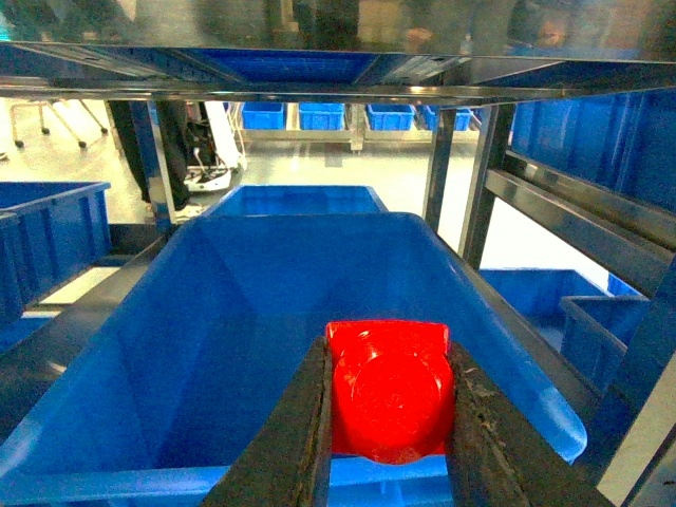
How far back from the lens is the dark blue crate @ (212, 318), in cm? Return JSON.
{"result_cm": 62.2}
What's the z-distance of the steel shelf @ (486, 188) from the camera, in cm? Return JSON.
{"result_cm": 99.7}
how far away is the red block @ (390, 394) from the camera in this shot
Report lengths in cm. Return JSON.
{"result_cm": 8.3}
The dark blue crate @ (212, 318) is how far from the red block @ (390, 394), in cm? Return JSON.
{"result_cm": 57.7}
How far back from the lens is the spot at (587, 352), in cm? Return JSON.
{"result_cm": 73.9}
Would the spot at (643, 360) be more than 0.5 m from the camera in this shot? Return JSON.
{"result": false}
